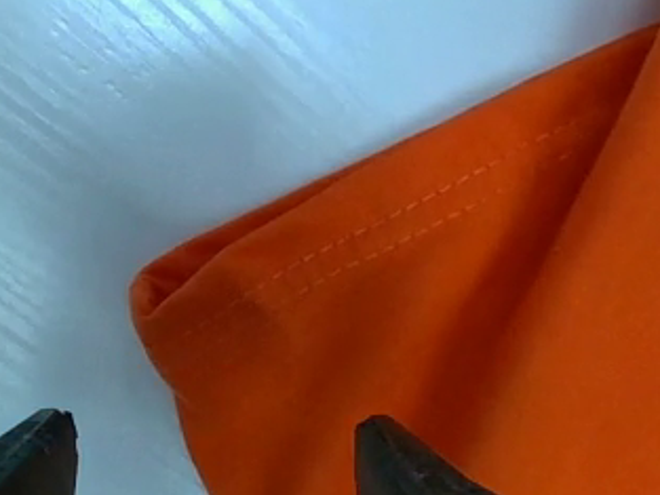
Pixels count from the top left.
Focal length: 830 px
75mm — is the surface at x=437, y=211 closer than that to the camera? No
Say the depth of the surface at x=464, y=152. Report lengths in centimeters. 17.2
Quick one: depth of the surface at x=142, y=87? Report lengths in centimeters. 16.4
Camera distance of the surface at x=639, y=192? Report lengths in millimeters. 174
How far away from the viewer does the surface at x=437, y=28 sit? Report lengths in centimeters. 17.3
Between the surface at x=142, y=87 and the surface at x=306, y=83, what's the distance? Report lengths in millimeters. 33
